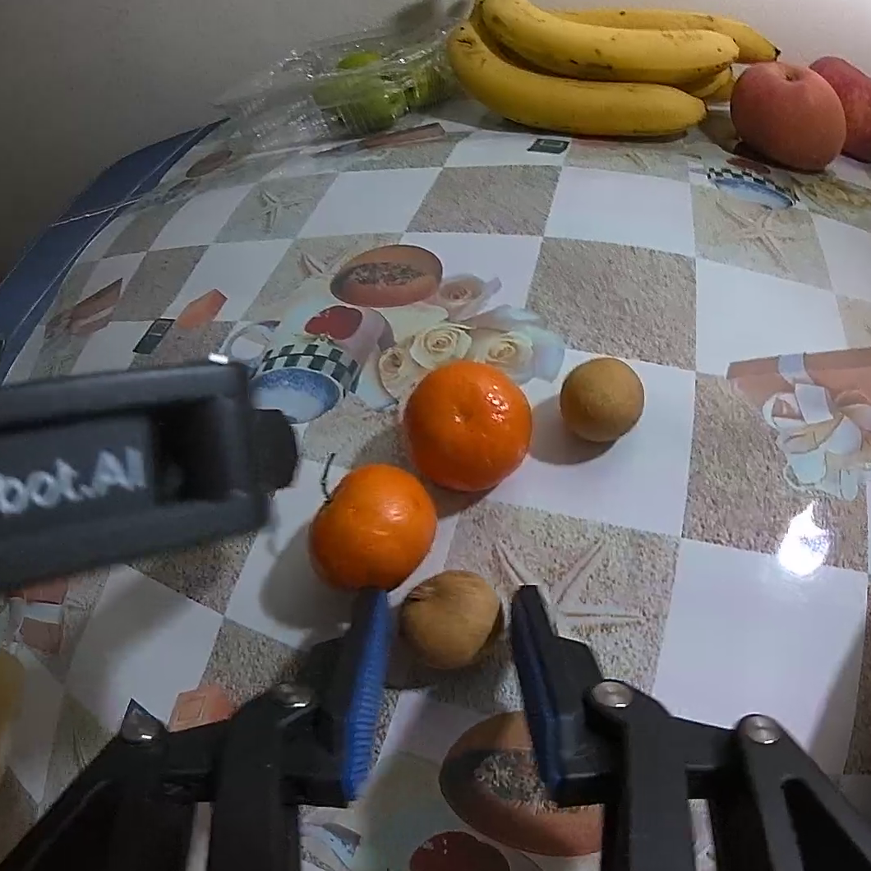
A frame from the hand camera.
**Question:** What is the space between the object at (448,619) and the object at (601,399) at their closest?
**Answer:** 5.2 centimeters.

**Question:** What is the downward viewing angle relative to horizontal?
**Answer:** 56°.

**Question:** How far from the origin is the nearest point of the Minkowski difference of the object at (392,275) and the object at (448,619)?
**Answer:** 12.3 centimeters.

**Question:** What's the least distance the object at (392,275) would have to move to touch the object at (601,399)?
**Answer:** 8.3 centimeters.

